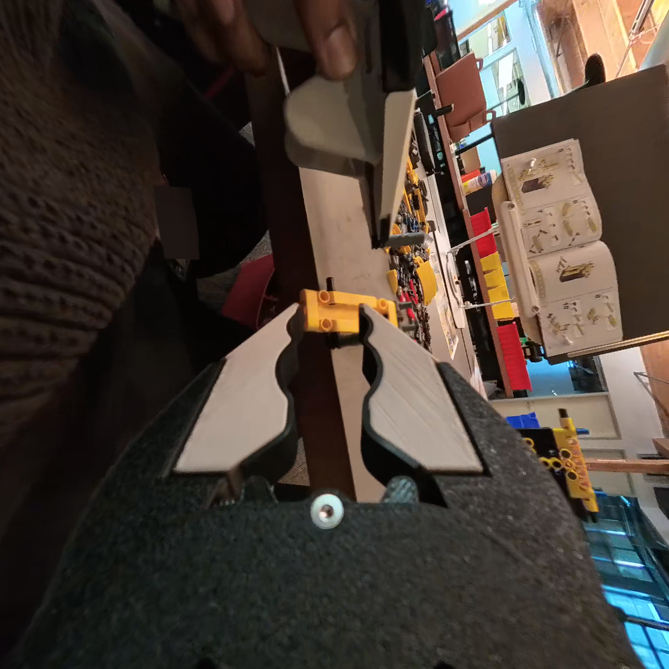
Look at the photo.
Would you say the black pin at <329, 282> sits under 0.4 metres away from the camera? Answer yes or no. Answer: yes
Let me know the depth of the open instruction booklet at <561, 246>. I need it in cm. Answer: 49.9 centimetres
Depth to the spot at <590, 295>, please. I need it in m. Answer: 0.498 metres
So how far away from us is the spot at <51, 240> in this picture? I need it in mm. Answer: 81 millimetres
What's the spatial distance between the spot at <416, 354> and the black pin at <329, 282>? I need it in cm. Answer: 8.5 centimetres
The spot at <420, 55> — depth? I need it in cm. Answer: 11.6 centimetres
